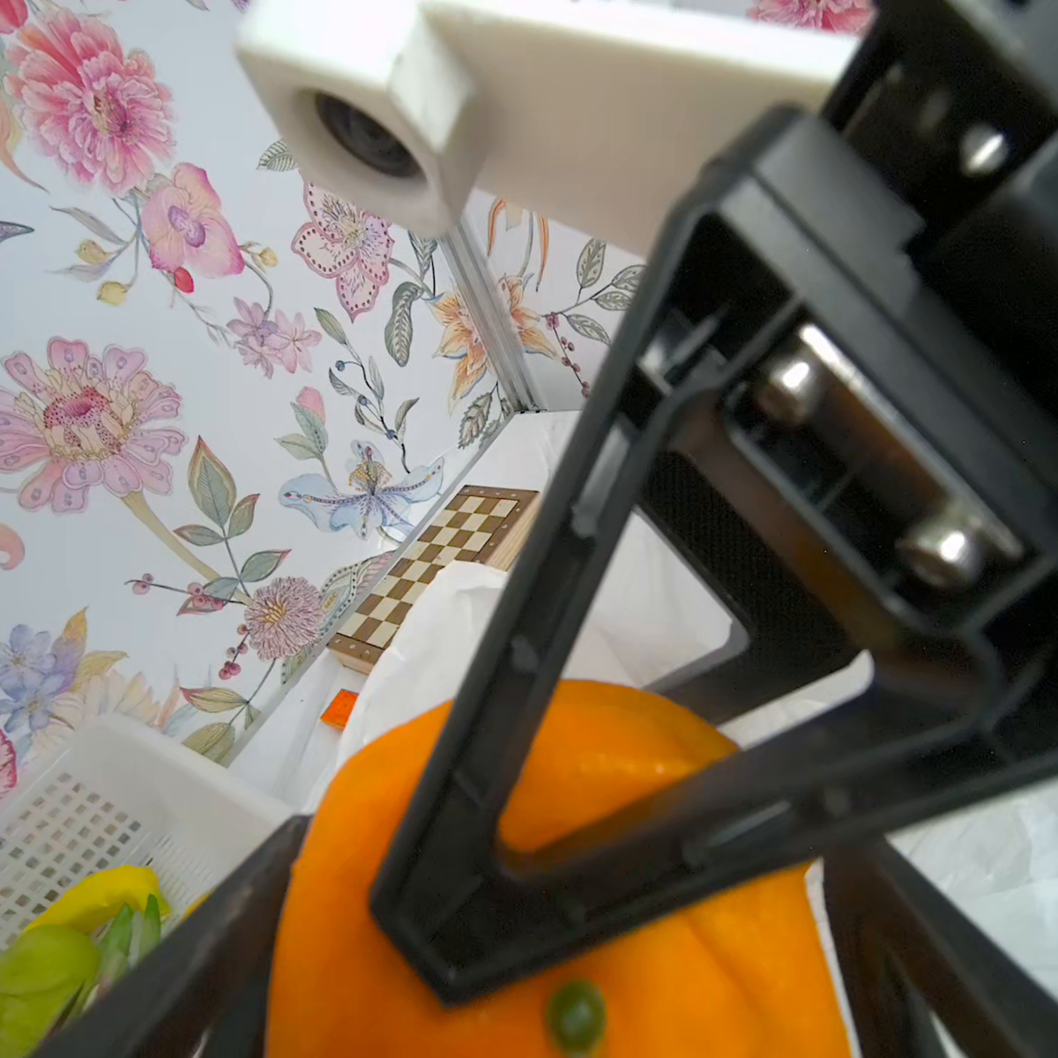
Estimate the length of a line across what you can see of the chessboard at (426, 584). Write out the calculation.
Real span ~ 25.0 cm
Endpoints: (346, 665), (521, 490)
Apparent span = sqrt((521 - 346)**2 + (665 - 490)**2) = 247 px
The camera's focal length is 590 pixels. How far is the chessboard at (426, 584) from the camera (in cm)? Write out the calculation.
Depth = focal length * real span / apparent span = 590 * 25.0 / 247 = 59.7 cm
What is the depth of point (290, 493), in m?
0.674
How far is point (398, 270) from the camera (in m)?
0.772
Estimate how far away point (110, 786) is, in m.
0.507
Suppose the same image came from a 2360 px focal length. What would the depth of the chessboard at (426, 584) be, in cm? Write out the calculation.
Depth = focal length * real span / apparent span = 2360 * 25.0 / 247 = 238.9 cm
